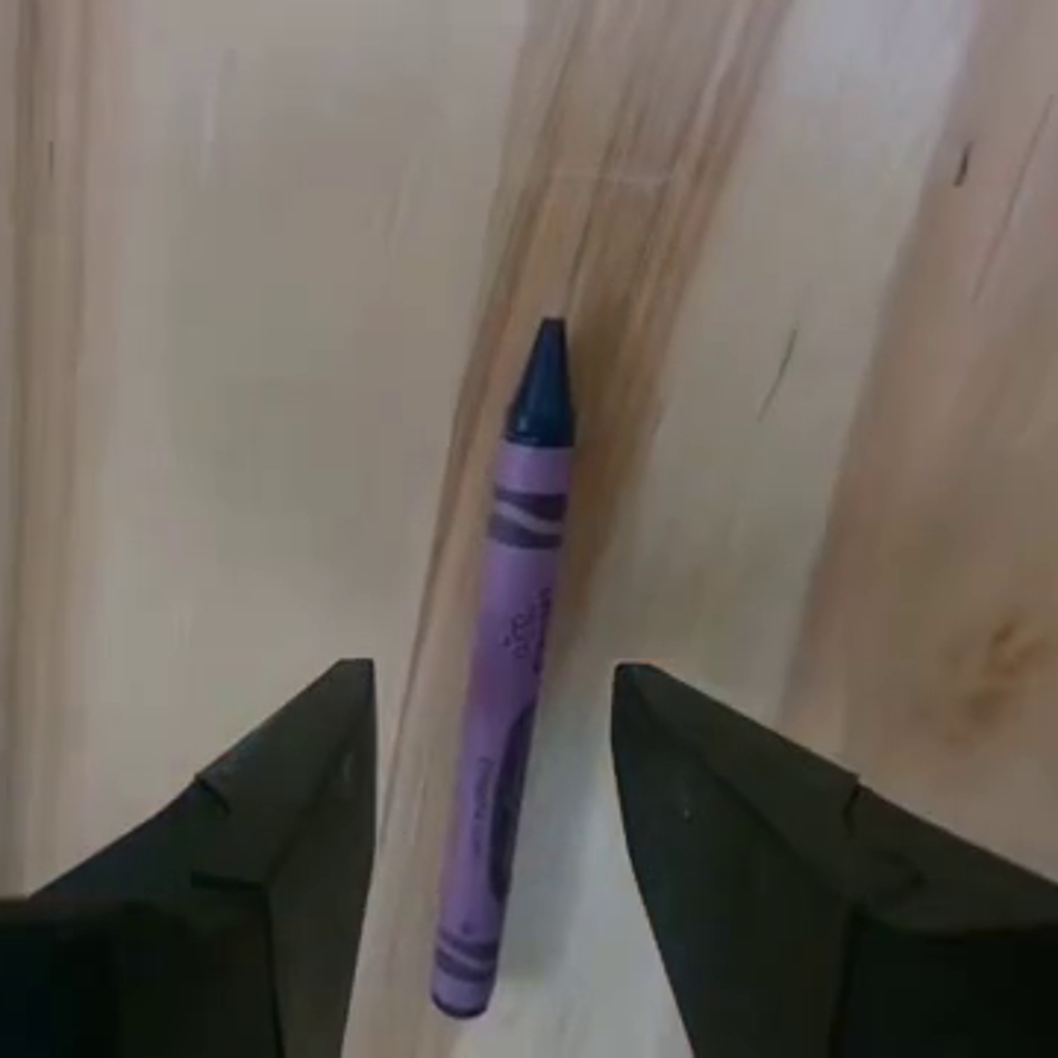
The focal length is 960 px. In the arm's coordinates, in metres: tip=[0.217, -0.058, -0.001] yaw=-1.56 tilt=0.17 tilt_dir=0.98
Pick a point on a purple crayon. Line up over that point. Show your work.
Purple crayon: at (536, 445)
Spot straight below the gripper: (501, 685)
Offset right in the image ≈ 0.003 m
Offset up in the image ≈ 0.029 m
Image right, in the arm's axes = (cos(yaw), sin(yaw)) = (cos(-1.56), sin(-1.56)) = (0.011, -1.000)
Image up, in the arm's axes = (-sin(yaw), cos(yaw)) = (1.000, 0.011)
Move = offset right × image right + offset up × image up = 0.003 × (0.011, -1.000) + 0.029 × (1.000, 0.011) = (0.029, -0.003) m
Target = tip + move = (0.217, -0.058) + (0.029, -0.003) = (0.246, -0.061) m
Length of the move = √(0.029² + (-0.003)²) = 0.029 m
Lined up to begin with (within 0.02 m)? 0.029 ≥ 0.02, so no
